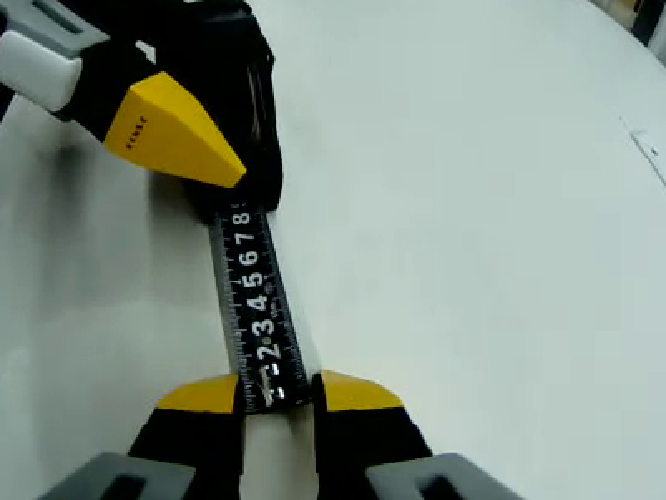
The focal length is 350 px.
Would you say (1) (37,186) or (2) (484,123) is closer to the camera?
(1) (37,186)

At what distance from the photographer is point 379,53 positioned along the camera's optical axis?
0.815 ft

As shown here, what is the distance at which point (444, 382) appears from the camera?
0.452ft

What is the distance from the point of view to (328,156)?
0.619ft

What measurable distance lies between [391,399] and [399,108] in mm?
184

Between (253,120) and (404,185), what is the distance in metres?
0.093

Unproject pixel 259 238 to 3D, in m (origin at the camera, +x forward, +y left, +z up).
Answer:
(0.147, 0.031, 0.005)

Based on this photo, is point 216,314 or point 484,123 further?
point 484,123

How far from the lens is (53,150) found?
0.174 metres

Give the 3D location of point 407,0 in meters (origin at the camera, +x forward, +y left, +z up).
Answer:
(0.319, -0.096, 0.276)

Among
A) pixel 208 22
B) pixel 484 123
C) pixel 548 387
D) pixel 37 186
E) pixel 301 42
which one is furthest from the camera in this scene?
pixel 301 42

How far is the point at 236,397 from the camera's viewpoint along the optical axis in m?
0.095

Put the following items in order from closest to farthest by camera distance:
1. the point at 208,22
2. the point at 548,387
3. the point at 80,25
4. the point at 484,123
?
1. the point at 80,25
2. the point at 208,22
3. the point at 548,387
4. the point at 484,123

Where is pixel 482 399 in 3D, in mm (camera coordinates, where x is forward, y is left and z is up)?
(135, -67, -66)

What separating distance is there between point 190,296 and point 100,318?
0.045m

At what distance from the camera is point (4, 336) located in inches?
4.55

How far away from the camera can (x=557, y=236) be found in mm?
180

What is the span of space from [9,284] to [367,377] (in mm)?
188

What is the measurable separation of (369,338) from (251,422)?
59mm

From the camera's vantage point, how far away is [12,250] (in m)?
0.138

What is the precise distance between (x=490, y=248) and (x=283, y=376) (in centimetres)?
12.1

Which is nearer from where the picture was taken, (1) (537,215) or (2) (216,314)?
(2) (216,314)

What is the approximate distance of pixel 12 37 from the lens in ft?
0.189
